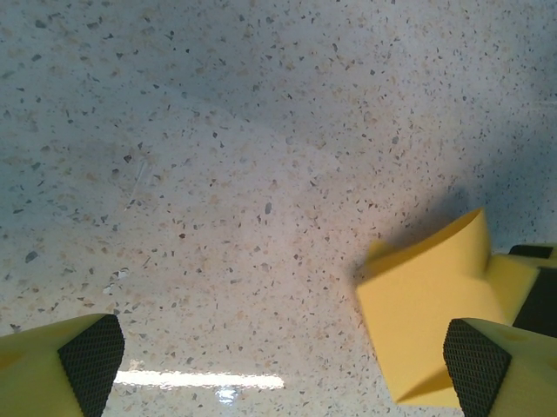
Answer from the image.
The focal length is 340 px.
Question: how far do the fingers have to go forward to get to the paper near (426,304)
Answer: approx. 8.2 cm

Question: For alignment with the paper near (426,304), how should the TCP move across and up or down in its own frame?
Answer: 8.3 cm to the right / 6.5 cm down

